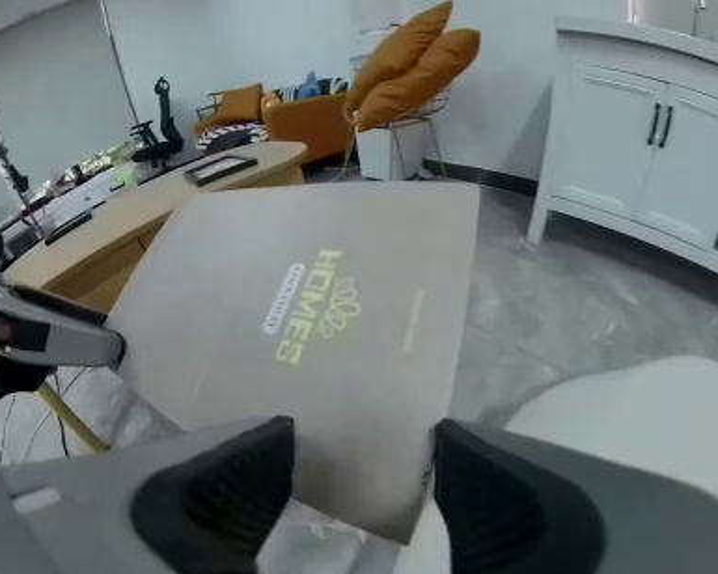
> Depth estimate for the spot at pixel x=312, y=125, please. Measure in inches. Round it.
63
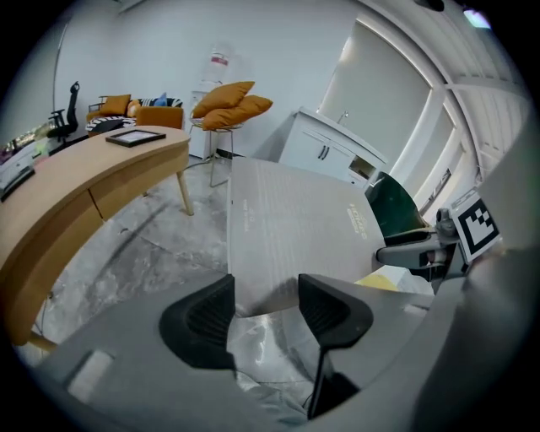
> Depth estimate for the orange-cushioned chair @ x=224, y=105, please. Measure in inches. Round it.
27
